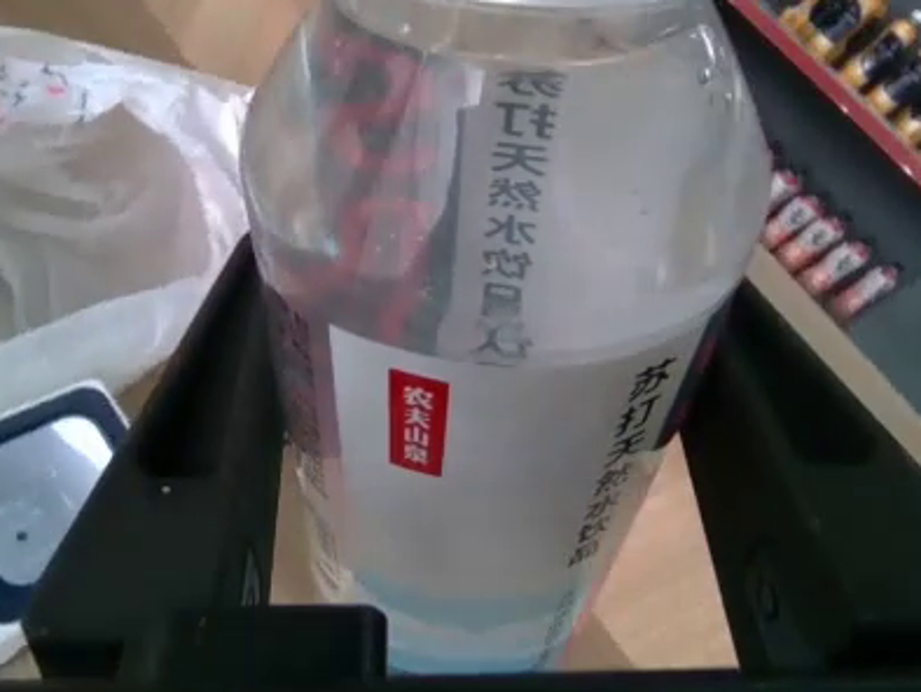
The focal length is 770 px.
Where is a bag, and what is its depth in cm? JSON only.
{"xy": [85, 202], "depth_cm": 50.2}
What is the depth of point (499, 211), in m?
0.073
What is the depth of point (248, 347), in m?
0.097
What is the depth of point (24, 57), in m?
0.462
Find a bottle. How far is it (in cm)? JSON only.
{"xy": [506, 162], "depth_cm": 7.2}
